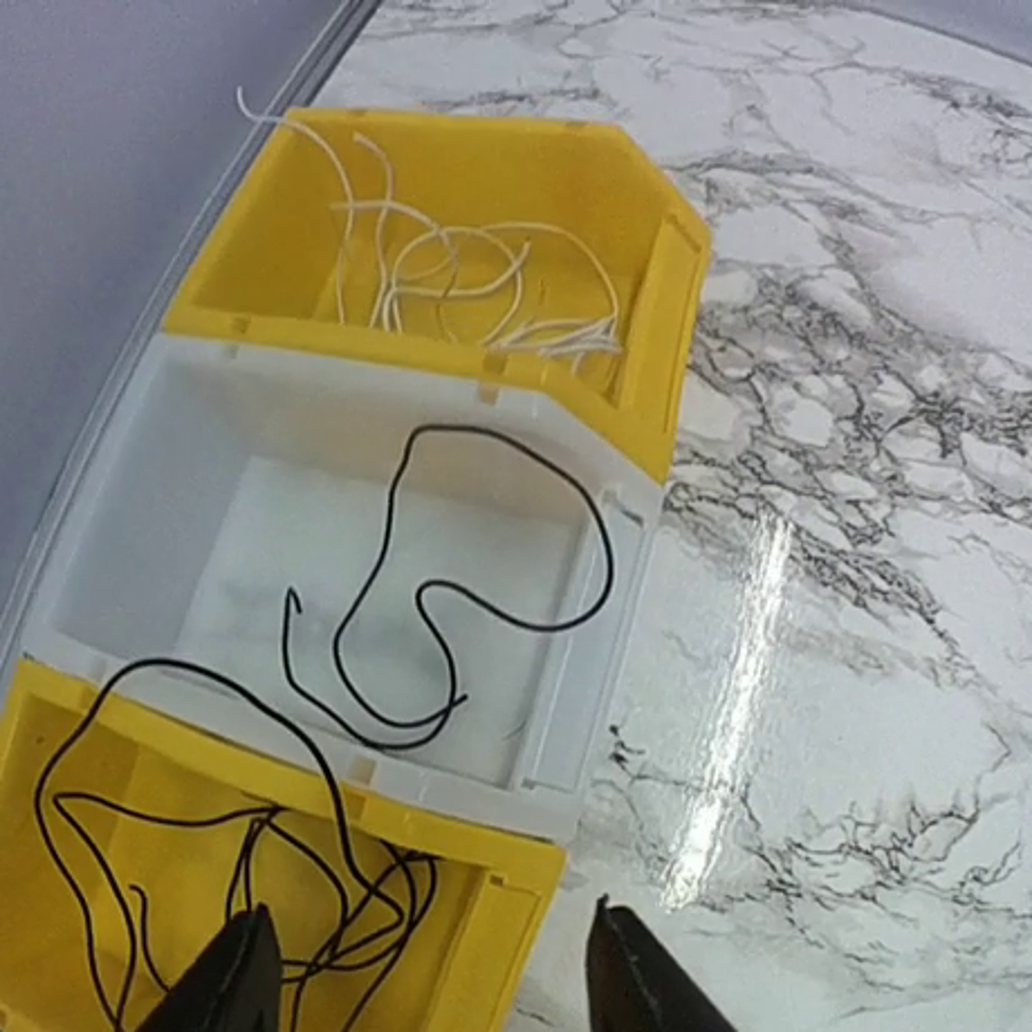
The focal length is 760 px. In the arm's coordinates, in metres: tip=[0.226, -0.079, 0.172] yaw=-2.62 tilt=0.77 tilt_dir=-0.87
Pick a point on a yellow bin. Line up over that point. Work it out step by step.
Yellow bin: at (474, 173)
Where the gripper would land: (506, 869)
Offset right in the image ≈ 0.001 m
Offset up in the image ≈ 0.252 m
Image right, in the arm's axes = (cos(yaw), sin(yaw)) = (cos(-2.62), sin(-2.62)) = (-0.867, -0.498)
Image up, in the arm's axes = (-sin(yaw), cos(yaw)) = (0.498, -0.867)
Move = offset right × image right + offset up × image up = 0.001 × (-0.867, -0.498) + 0.252 × (0.498, -0.867) = (0.125, -0.219) m
Goal = tip + move = (0.226, -0.079) + (0.125, -0.219) = (0.351, -0.298) m
Length of the move = √(0.125² + (-0.219)²) = 0.252 m
Lined up to begin with (within 0.02 m)? 0.252 ≥ 0.02, so no
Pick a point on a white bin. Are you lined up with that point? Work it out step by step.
White bin: at (241, 470)
Where the gripper would land: (506, 869)
Offset right in the image ≈ -0.107 m
Offset up in the image ≈ 0.151 m
Image right, in the arm's axes = (cos(yaw), sin(yaw)) = (cos(-2.62), sin(-2.62)) = (-0.867, -0.498)
Image up, in the arm's axes = (-sin(yaw), cos(yaw)) = (0.498, -0.867)
Move = offset right × image right + offset up × image up = -0.107 × (-0.867, -0.498) + 0.151 × (0.498, -0.867) = (0.168, -0.078) m
Goal = tip + move = (0.226, -0.079) + (0.168, -0.078) = (0.394, -0.157) m
Length of the move = √(0.168² + (-0.078)²) = 0.185 m
Lined up (within 0.02 m)? 0.185 ≥ 0.02, so no
